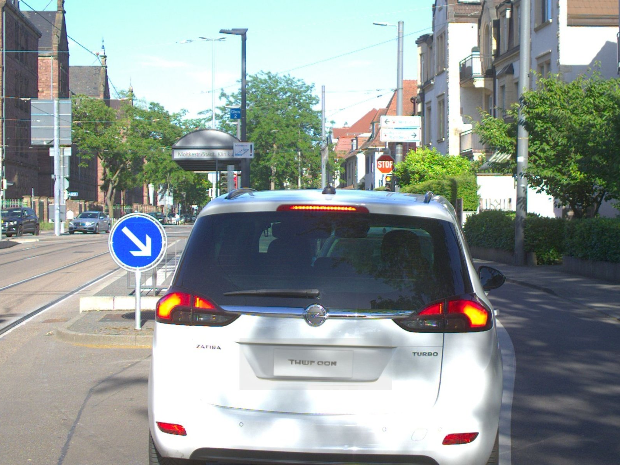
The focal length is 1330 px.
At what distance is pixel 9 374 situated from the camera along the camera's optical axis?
12.2m

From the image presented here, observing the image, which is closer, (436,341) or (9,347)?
(436,341)

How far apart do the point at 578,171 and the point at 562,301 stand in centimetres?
1262

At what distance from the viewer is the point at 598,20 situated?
49.5 meters

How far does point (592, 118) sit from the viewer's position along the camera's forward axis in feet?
101

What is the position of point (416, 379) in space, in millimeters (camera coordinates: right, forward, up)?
(502, 6250, -688)

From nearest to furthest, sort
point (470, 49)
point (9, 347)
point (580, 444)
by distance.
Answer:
1. point (580, 444)
2. point (9, 347)
3. point (470, 49)

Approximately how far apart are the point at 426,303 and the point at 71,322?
11956 millimetres

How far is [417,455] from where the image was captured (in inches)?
244

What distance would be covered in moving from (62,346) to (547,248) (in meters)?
21.5

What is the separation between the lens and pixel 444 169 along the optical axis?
5754cm

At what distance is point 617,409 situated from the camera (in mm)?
10736

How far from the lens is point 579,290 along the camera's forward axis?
25189mm

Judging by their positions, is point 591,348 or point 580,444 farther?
point 591,348

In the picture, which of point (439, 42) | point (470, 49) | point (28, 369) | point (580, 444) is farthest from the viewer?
point (439, 42)

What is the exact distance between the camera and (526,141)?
3485 cm

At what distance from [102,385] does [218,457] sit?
17.3 ft

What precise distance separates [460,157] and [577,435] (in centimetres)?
5037

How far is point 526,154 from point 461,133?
3146 cm

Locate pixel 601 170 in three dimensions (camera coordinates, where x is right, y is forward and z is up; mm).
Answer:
(6739, 30773, 1431)

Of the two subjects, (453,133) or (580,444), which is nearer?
(580,444)

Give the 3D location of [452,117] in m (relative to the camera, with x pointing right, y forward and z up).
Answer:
(7.49, 70.12, 6.05)

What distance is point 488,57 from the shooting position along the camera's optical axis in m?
63.6
